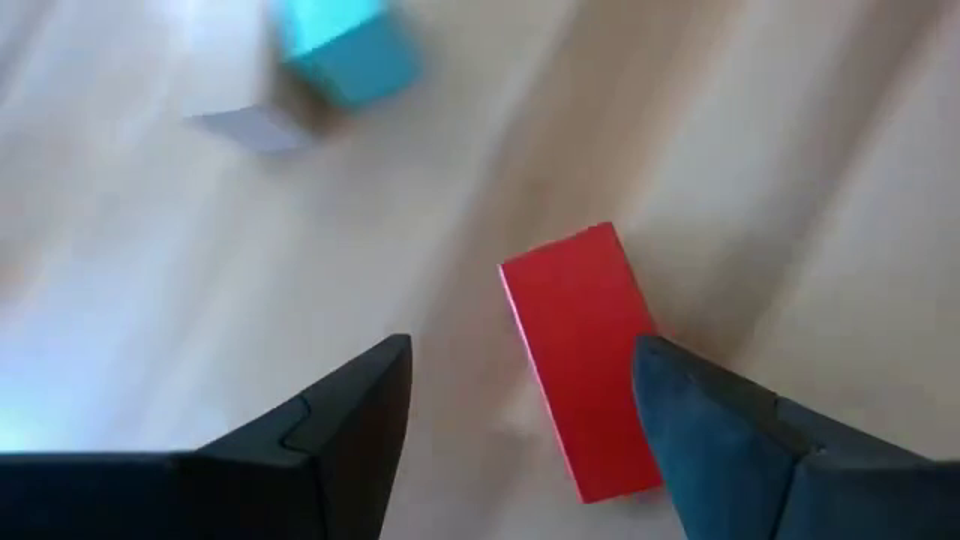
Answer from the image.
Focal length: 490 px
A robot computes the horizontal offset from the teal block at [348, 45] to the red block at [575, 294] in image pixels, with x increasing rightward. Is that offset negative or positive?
positive
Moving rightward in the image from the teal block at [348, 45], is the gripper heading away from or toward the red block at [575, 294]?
toward
